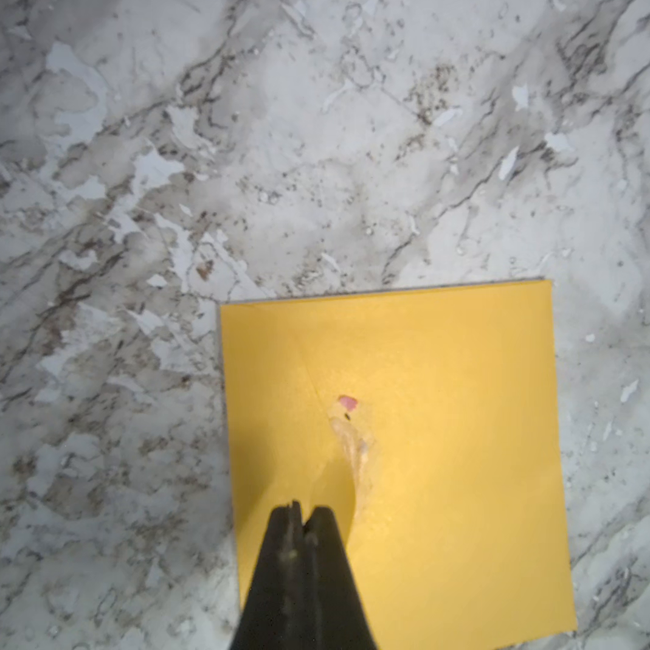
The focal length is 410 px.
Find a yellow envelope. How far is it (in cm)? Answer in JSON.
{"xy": [461, 363], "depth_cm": 13.2}
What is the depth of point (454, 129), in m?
0.133
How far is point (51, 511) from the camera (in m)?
0.110
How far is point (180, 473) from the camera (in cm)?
11.6
